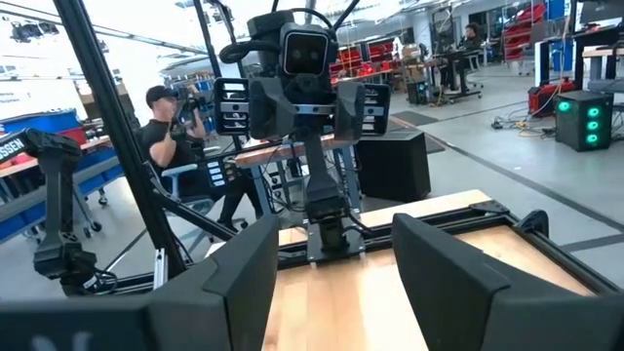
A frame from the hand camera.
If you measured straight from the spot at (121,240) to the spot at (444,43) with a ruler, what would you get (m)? The direct distance between the spot at (121,240) and the spot at (444,43) works out to 5.728m.
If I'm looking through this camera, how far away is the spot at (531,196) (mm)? The distance from the camera to the spot at (531,196) is 2358mm.
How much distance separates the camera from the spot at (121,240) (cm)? In camera coordinates, the spot at (121,240) has a depth of 314.5cm.
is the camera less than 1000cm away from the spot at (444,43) Yep.
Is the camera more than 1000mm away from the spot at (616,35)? Yep.
